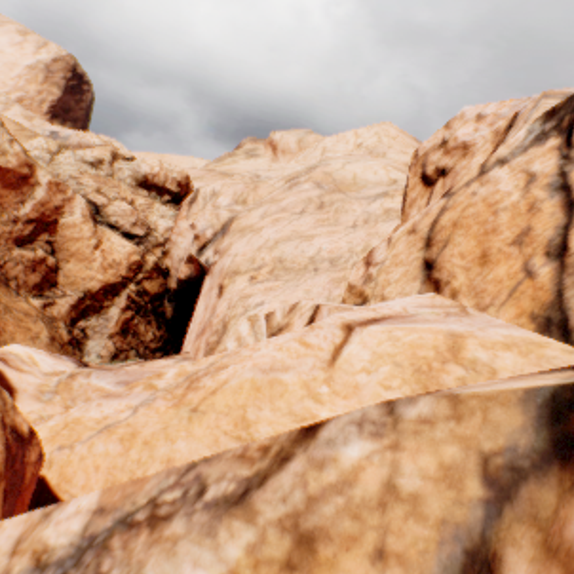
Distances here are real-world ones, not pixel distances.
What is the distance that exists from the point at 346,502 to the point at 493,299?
8.87 m

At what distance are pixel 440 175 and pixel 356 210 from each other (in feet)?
13.6

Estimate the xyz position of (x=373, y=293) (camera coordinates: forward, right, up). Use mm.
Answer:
(16223, 2386, -153)

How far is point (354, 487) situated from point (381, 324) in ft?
25.6

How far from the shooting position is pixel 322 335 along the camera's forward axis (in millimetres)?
12027

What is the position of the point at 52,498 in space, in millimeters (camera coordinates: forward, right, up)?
(11278, -4066, -3701)

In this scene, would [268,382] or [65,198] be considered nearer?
[268,382]

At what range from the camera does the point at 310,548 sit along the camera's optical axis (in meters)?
4.35

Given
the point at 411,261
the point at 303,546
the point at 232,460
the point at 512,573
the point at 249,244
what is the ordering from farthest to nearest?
1. the point at 249,244
2. the point at 411,261
3. the point at 232,460
4. the point at 303,546
5. the point at 512,573

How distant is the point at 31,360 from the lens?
1926 centimetres

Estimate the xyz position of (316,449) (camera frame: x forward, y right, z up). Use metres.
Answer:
(4.65, 0.24, -1.22)

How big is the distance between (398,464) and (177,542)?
5.79 ft

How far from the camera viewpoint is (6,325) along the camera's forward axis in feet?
77.7

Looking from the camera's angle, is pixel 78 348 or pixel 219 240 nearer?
pixel 219 240

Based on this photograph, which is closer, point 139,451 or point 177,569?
point 177,569

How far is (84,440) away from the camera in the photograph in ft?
39.8

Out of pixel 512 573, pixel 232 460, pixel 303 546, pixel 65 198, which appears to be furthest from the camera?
pixel 65 198

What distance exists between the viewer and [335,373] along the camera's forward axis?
11.1 m

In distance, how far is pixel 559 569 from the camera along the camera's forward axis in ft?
10.6

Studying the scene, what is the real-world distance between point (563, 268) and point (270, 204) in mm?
15613

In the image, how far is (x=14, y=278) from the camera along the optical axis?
2559 cm

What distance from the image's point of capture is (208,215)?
26701mm

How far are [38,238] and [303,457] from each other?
970 inches
